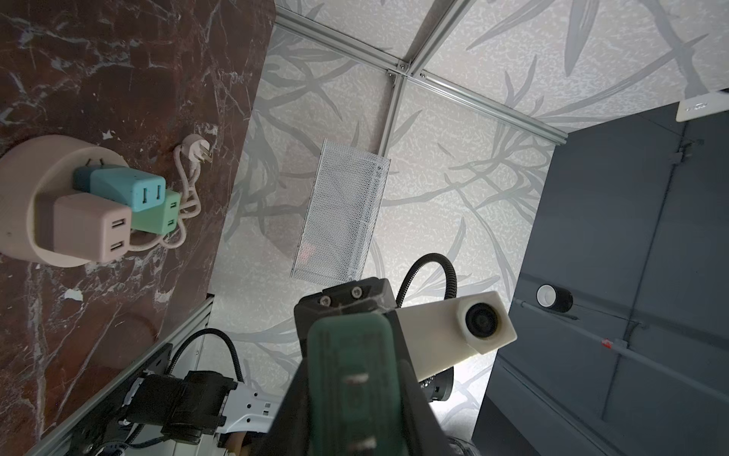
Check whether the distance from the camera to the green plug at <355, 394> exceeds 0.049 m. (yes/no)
yes
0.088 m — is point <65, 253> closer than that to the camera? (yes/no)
no
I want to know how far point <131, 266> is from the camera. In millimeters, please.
342 mm.
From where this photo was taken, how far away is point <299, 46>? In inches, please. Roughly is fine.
Roughly 28 in.
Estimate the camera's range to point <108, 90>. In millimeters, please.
That's 244 mm.
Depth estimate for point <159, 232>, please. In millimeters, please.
Close to 259 mm.
